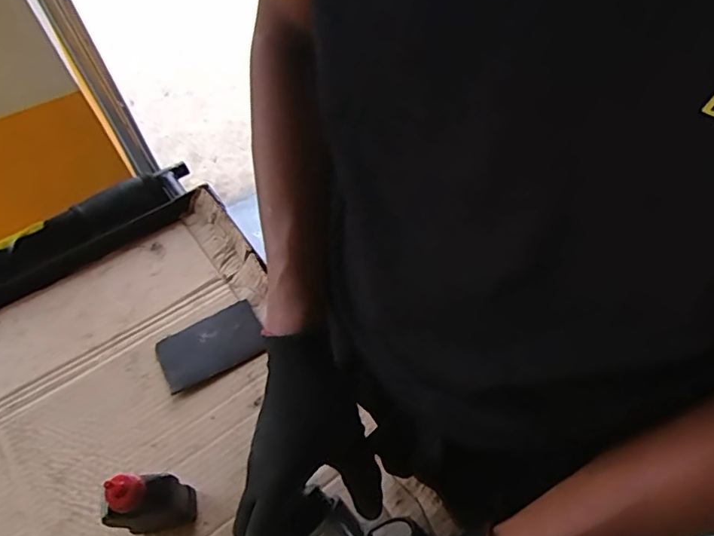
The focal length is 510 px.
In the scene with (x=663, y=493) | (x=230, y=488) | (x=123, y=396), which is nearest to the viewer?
(x=663, y=493)

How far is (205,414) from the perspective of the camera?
1.803 ft

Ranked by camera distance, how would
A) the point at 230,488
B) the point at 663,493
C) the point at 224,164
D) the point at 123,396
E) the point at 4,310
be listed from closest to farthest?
1. the point at 663,493
2. the point at 230,488
3. the point at 123,396
4. the point at 4,310
5. the point at 224,164

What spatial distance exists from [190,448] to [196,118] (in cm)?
181.9

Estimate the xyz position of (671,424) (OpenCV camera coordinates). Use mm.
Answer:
(193, 96, 302)

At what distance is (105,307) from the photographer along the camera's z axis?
2.046ft

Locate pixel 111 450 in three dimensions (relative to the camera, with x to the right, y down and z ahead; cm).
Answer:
(-24.4, 18.2, 52.7)

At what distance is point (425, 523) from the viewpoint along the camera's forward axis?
0.474 meters

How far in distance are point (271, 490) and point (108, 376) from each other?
11.38 inches

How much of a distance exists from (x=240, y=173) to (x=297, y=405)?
159.7 cm

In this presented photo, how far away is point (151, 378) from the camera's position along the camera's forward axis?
0.570 meters

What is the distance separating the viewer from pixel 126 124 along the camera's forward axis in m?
1.079

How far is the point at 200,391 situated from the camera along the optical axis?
1.835ft

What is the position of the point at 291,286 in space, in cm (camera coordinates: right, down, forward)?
(-5.0, 1.4, 39.9)

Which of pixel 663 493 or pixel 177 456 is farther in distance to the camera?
pixel 177 456

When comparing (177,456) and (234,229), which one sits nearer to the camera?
(177,456)

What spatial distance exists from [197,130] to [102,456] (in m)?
1.755

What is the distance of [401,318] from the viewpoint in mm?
343

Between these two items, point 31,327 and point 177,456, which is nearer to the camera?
point 177,456

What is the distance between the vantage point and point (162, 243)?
67.4 cm

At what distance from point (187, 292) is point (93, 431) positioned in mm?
179

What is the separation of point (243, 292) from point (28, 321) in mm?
245

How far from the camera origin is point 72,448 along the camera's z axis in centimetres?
52.7
